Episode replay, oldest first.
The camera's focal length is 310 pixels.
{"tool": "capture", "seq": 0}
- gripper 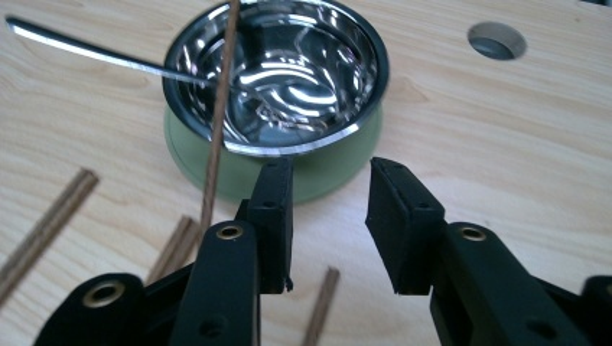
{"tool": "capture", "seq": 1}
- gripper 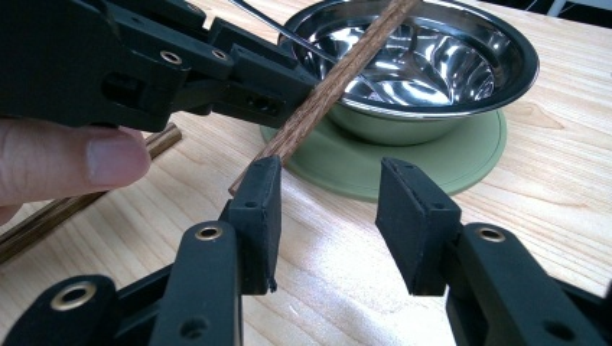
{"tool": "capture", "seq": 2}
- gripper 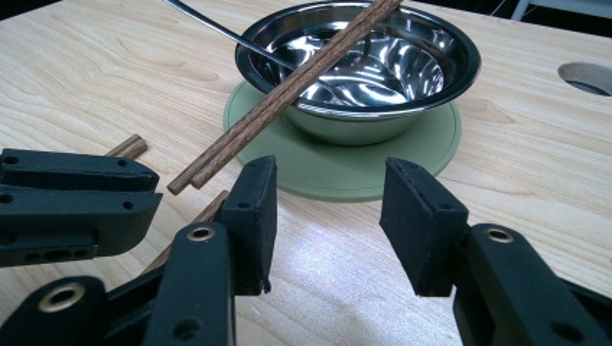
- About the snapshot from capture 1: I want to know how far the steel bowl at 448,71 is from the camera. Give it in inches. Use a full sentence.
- Along the camera's viewing axis, the steel bowl at 448,71 is 8.0 inches out.
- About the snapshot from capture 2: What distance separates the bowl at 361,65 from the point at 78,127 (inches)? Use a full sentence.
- The bowl at 361,65 and the point at 78,127 are 8.1 inches apart.
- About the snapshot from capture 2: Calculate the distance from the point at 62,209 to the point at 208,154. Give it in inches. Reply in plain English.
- Straight-line distance, the point at 62,209 to the point at 208,154: 1.8 inches.
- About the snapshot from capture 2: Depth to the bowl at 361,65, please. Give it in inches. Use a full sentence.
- The picture puts the bowl at 361,65 at a depth of 8.9 inches.
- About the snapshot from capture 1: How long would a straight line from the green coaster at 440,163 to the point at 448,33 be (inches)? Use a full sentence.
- The Euclidean distance from the green coaster at 440,163 to the point at 448,33 measures 3.6 inches.
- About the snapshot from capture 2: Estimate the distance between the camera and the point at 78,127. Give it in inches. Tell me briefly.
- The point at 78,127 is at a depth of 8.6 inches.
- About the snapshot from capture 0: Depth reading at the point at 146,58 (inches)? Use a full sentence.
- The z-distance from the camera to the point at 146,58 is 10.4 inches.
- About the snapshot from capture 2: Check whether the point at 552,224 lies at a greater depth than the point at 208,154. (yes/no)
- Yes.
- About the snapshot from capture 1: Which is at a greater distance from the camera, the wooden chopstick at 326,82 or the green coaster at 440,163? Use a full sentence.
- Checking the wooden chopstick at 326,82 against the green coaster at 440,163, the farther from the camera turns out to be the green coaster.
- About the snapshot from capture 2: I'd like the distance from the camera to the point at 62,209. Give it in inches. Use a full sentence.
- The z-distance from the camera to the point at 62,209 is 3.2 inches.
